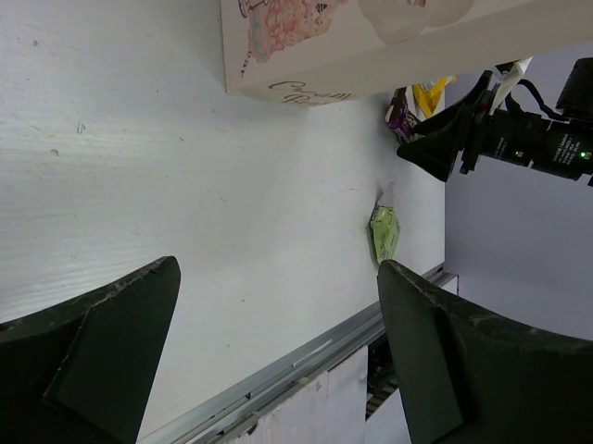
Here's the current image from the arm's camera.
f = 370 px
Relative to the gripper, the green packet at (x=384, y=230) is on the right.
Only counting the approach direction, the green packet at (x=384, y=230) is forward of the fingertip plane by 218 mm.
